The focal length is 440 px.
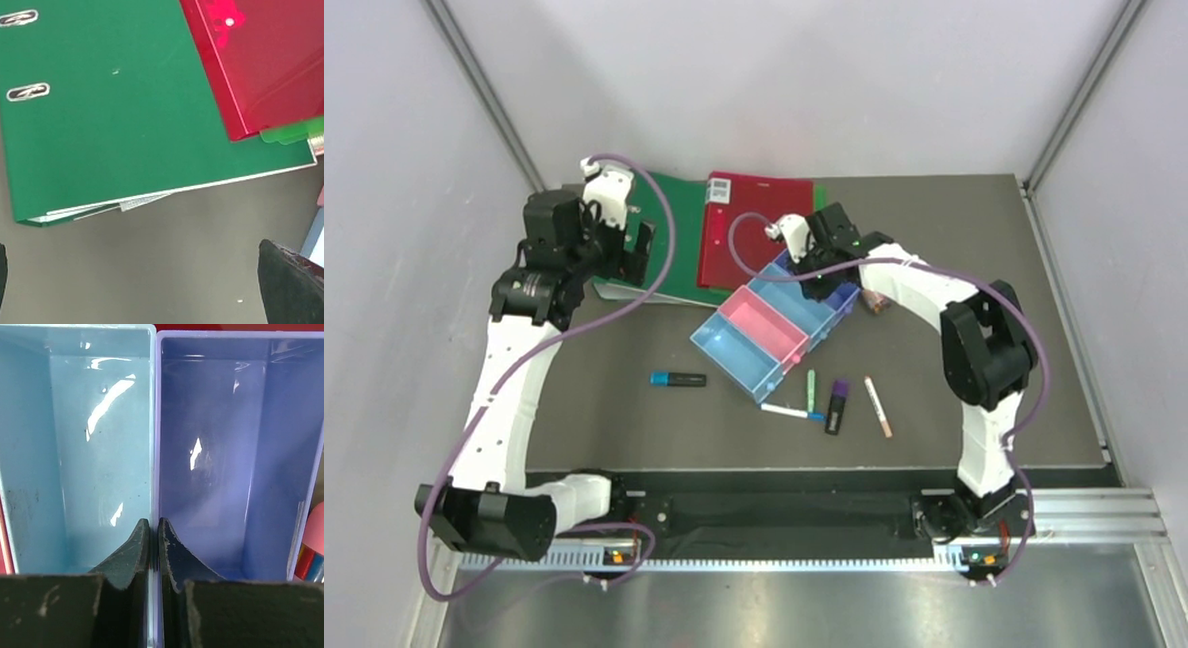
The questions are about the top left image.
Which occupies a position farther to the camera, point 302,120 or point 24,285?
point 24,285

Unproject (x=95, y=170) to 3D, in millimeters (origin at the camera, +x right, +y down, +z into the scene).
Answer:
(-60, 8, 387)

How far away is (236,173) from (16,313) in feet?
0.866

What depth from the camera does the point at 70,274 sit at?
433mm

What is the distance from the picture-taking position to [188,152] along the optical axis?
1.311 feet

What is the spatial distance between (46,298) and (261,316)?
214 millimetres

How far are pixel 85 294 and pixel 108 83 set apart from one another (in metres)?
0.210

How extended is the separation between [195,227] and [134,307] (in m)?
0.099

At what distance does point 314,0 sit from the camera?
44.0 centimetres

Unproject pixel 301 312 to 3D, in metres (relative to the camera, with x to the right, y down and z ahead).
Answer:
(0.035, 0.038, 0.110)

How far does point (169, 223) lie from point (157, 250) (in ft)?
0.099

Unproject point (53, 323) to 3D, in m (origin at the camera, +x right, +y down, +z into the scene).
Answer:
(-0.111, 0.164, 0.423)

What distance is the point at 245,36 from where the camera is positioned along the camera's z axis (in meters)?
0.426

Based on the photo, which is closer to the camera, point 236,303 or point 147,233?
point 236,303

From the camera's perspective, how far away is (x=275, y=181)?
0.432 metres

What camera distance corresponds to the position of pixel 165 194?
42.7 centimetres

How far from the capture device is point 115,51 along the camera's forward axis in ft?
1.386

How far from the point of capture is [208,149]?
40.2 centimetres

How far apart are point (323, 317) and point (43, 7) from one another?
411mm

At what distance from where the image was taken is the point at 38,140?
1.286ft
